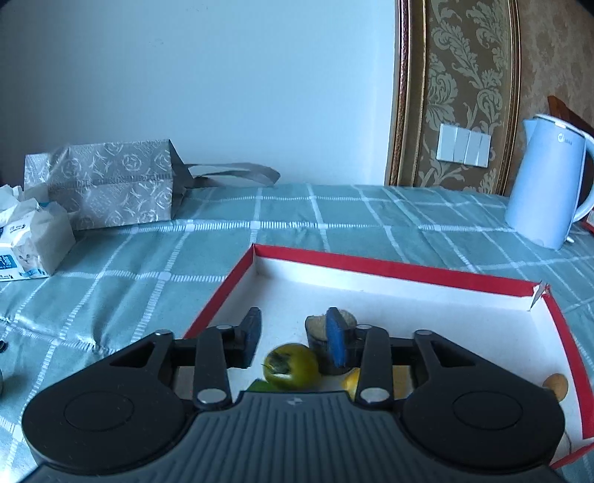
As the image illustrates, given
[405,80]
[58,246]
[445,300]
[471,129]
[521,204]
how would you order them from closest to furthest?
[445,300]
[58,246]
[521,204]
[405,80]
[471,129]

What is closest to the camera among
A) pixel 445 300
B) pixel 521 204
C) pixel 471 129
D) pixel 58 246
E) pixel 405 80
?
pixel 445 300

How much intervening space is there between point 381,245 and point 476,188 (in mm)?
511

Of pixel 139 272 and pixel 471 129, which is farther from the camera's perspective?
pixel 471 129

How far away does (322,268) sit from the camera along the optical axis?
26.3cm

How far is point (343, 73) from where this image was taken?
1.718ft

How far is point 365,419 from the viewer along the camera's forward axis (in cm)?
5.3

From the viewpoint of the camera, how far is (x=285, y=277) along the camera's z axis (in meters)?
0.273

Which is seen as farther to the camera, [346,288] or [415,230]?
[415,230]

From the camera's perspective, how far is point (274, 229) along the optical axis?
14.36 inches

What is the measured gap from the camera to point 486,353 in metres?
0.185

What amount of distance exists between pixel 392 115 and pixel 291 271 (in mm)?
457

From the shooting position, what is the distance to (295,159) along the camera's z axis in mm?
623

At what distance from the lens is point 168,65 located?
48.7cm

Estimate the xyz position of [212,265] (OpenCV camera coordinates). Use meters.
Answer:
(-0.090, 0.019, 0.297)

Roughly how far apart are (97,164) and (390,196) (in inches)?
19.86

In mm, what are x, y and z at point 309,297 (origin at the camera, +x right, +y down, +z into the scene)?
(14, 45, 253)

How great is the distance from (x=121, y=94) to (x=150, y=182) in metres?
0.378

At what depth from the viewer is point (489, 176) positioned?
2.016ft

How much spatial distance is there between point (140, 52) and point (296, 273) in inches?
24.88

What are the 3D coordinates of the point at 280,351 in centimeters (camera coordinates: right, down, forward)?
(-0.8, 5.9, 15.0)

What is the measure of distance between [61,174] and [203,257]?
28.1 cm
